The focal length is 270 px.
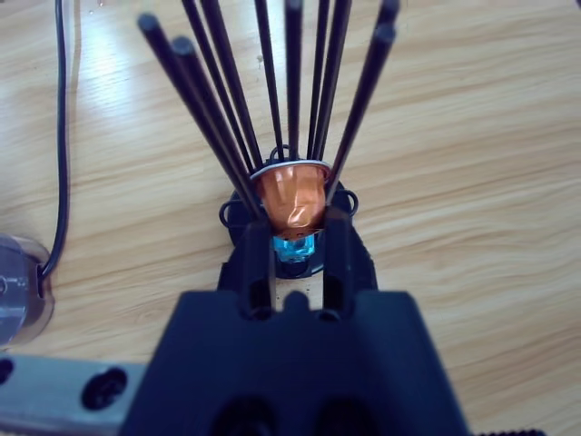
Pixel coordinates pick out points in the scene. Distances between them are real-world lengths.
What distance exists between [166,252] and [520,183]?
0.33 meters

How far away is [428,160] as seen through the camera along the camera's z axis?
0.837 ft

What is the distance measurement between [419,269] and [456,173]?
3.86 inches

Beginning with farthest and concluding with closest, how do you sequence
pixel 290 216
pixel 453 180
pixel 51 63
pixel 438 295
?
1. pixel 51 63
2. pixel 453 180
3. pixel 438 295
4. pixel 290 216

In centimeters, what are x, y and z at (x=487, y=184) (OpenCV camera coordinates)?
(17.7, -4.3, 25.0)

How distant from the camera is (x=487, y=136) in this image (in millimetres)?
260

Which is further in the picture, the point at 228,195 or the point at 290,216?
the point at 228,195

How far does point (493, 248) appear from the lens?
238mm

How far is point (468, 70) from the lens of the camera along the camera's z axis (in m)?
0.28

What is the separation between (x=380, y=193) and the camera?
24.9 cm

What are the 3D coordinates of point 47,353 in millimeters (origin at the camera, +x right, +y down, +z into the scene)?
(-212, 105, 222)

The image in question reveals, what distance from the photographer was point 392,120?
0.26m

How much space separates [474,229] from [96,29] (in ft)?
1.45

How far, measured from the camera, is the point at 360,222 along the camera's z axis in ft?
0.80

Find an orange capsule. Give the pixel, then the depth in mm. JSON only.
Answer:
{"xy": [292, 195], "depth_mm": 103}

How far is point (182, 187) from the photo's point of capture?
0.25 m

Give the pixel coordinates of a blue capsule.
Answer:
(295,247)

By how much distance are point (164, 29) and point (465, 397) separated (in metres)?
0.45

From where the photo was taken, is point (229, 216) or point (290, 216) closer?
point (290, 216)
